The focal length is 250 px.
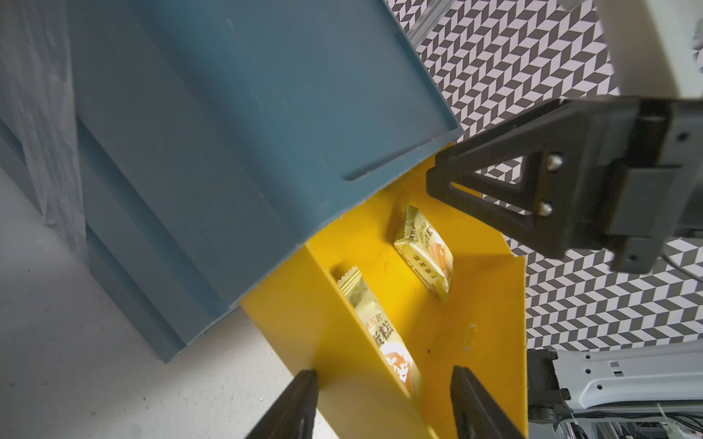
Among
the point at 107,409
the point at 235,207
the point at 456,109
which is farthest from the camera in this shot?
the point at 456,109

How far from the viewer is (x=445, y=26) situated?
643mm

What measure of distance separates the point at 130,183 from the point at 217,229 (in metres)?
0.047

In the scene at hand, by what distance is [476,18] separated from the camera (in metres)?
0.602

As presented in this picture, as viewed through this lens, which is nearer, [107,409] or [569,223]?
[569,223]

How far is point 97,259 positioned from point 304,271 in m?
0.178

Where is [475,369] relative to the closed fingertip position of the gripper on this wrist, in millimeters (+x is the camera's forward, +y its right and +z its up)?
(62, 74, -36)

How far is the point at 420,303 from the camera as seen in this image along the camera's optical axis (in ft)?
0.685

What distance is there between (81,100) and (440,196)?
165 mm

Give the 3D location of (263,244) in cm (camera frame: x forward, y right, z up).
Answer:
(7.2, -2.8, -0.5)

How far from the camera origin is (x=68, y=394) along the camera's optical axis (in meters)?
0.164

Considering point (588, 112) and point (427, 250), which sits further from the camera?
point (427, 250)

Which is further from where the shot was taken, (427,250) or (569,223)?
(427,250)

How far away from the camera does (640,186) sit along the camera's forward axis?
0.098 m

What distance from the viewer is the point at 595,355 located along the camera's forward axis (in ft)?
1.011

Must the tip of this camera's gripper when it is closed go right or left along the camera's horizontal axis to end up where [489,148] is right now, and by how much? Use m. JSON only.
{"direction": "right", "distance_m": 0.067}

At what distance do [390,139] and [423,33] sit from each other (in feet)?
2.382

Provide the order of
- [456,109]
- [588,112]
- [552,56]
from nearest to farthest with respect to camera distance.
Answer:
[588,112]
[552,56]
[456,109]

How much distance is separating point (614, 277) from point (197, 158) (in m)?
0.792

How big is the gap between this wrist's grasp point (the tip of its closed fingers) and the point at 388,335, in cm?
5.4

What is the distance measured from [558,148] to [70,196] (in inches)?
9.43

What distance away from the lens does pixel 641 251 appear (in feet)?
0.354

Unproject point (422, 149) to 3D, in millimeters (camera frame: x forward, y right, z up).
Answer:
(122, 31, 35)

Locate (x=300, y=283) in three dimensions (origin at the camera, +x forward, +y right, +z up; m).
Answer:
(0.083, -0.020, -0.019)

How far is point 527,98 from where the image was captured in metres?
0.588

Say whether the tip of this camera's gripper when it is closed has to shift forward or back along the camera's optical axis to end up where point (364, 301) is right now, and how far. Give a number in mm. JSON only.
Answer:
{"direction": "forward", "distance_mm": 49}

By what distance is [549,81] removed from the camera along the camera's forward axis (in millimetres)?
559
